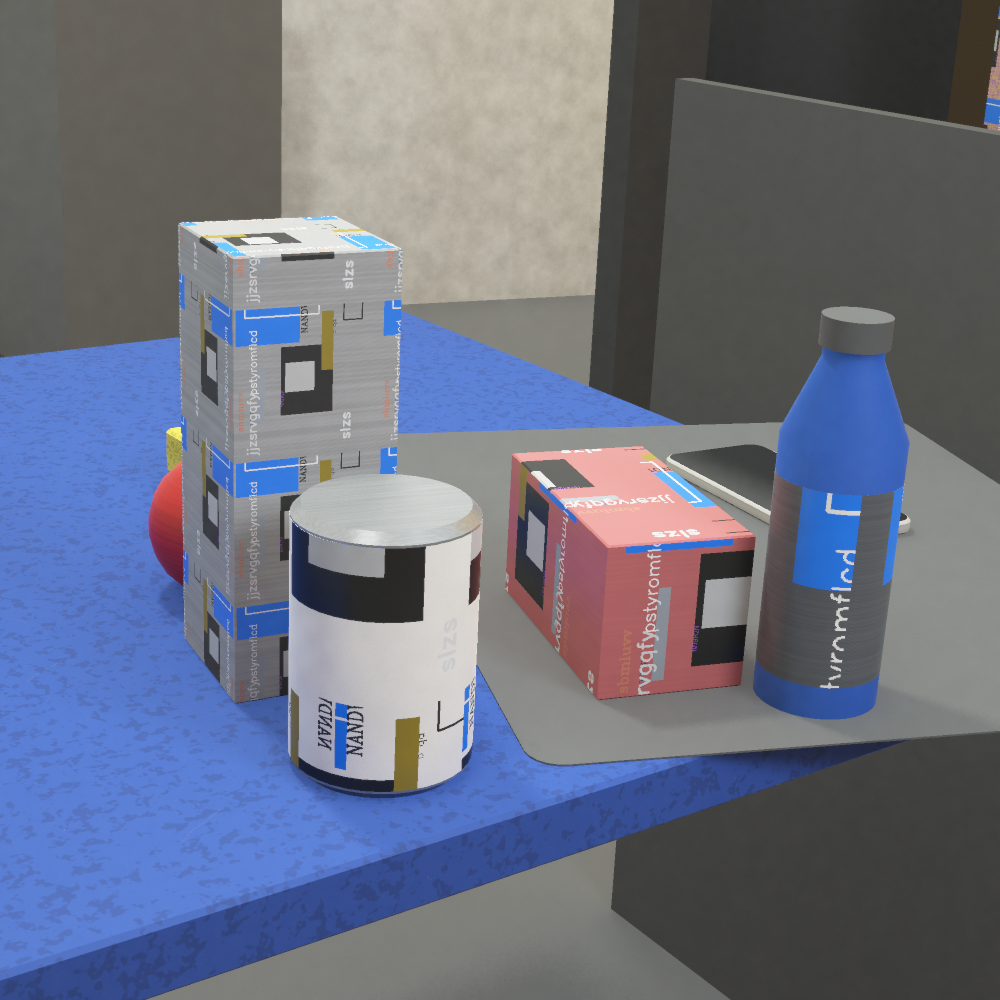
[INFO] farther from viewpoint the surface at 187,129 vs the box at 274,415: the surface at 187,129
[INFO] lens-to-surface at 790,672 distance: 75.7 cm
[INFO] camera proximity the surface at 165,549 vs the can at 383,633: the can at 383,633
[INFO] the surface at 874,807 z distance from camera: 148.3 cm
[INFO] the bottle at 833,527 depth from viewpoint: 73.0 cm
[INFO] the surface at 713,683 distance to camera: 78.1 cm
